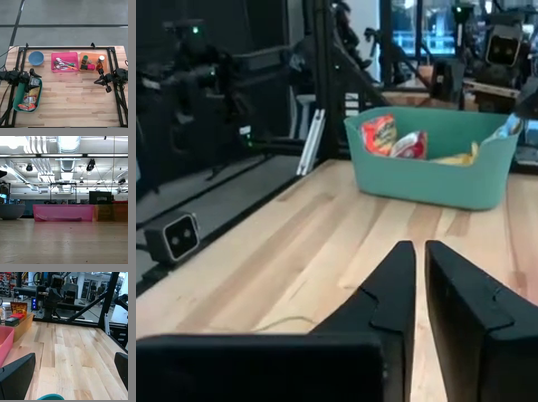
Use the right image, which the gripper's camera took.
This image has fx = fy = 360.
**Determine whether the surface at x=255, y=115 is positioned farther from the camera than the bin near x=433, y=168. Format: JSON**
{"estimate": true}

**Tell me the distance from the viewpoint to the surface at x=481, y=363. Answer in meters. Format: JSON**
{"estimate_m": 0.063}

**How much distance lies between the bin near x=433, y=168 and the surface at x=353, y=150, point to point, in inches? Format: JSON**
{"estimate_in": 5.5}

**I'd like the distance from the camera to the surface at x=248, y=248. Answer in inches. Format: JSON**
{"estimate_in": 18.8}

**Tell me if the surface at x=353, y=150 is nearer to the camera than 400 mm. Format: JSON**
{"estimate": false}

